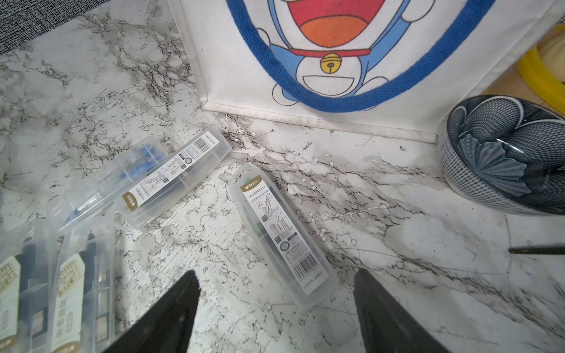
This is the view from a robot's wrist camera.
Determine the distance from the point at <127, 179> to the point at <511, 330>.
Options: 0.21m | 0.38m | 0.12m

0.38m

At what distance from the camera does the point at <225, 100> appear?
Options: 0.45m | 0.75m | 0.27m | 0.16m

0.27m

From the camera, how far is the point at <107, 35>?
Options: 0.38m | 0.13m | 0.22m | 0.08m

0.38m

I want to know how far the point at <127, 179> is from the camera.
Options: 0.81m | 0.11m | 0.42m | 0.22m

0.22m

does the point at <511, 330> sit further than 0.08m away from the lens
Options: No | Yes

Yes

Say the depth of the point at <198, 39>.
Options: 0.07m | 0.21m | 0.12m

0.21m

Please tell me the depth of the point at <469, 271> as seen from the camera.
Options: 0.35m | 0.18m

0.18m

